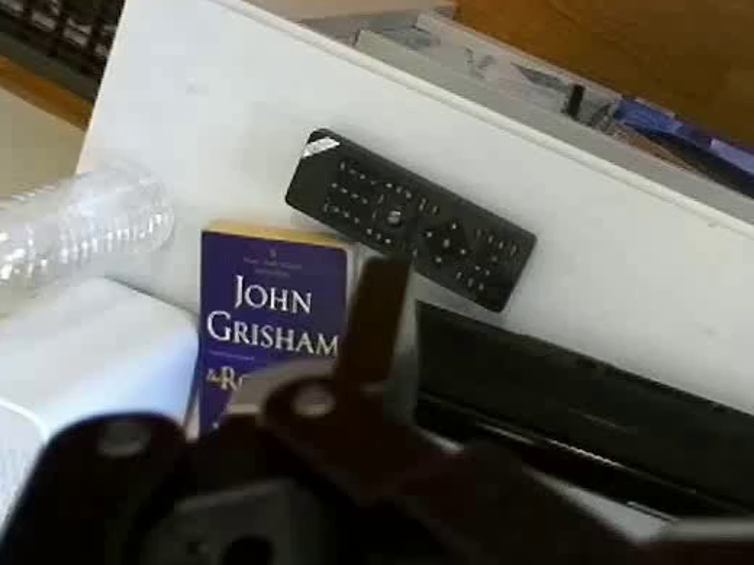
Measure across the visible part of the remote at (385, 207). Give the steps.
True size ≈ 16.0 cm
Opposite edges: (299, 164), (519, 275)
Size in the image = √((519 - 299)² + (275 - 164)²) = 246 px
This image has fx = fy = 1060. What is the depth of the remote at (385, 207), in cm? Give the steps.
Distance = focal length × true size / size in the image = 1060 × 16.0 / 246 = 68.9 cm
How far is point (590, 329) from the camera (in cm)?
69.1
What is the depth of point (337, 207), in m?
0.691
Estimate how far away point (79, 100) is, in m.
1.514
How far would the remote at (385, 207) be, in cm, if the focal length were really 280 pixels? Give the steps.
Distance = focal length × true size / size in the image = 280 × 16.0 / 246 = 18.2 cm
